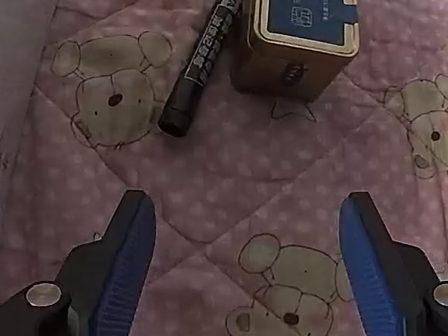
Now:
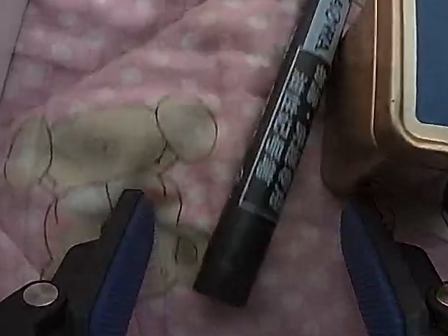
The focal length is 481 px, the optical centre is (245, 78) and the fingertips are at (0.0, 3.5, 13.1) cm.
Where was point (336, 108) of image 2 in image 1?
[238, 36]
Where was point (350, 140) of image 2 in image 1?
[242, 50]
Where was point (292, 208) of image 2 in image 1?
[212, 88]
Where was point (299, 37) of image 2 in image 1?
[218, 0]
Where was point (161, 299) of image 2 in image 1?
[138, 142]
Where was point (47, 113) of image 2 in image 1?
[77, 38]
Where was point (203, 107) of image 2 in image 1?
[164, 38]
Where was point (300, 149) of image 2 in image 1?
[217, 53]
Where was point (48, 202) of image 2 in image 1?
[78, 82]
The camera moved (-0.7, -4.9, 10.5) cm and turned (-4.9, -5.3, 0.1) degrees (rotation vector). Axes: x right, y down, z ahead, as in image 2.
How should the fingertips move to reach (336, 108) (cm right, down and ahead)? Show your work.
In image 1: (238, 36)
Lens distortion: small
With the camera's turn undone = (238, 36) rotated by (4.9, 5.3, -0.1) degrees = (283, -6)
Parallax in y = -6 − 108 = -114 px
Pixels from centre = -6 − 78 = -84 px
Depth = (focal length × move down − pixels from centre × move ahead) / parallax = (481 × (-4.9) − (-84) × 10.5) / (-114) = (-2356.9 − (-882)) / (-114) = -1474.9 / (-114) = 12.9 cm
Right of the camera = (x − centre x) × depth / focal length = (336 − 245) × 12.9 / 481 = 2.4 cm
Down from the camera = (y − centre y) × depth / focal length = (108 − 78) × 12.9 / 481 = 0.8 cm
Offset = (right, down, depth) − fingertips = (2.4, 0.8, 12.9) − (0.0, 3.5, 13.1) = (2.4, -2.7, -0.2) cm
Between the fingers? no
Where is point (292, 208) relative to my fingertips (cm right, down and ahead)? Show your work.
In image 1: (212, 88)
Lens distortion: small
With the camera's turn undone = (212, 88) rotated by (4.9, 5.3, -0.1) degrees = (257, 47)
Parallax in y = 47 − 208 = -161 px
Pixels from centre = 47 − 78 = -31 px
Depth = (focal length × move down − pixels from centre × move ahead) / parallax = (481 × (-4.9) − (-31) × 10.5) / (-161) = (-2356.9 − (-325.5)) / (-161) = -2031.4 / (-161) = 12.6 cm
Right of the camera = (x − centre x) × depth / focal length = (292 − 245) × 12.6 / 481 = 1.2 cm
Down from the camera = (y − centre y) × depth / focal length = (208 − 78) × 12.6 / 481 = 3.4 cm
Offset = (right, down, depth) − fingertips = (1.2, 3.4, 12.6) − (0.0, 3.5, 13.1) = (1.2, -0.1, -0.5) cm
Between the fingers? yes
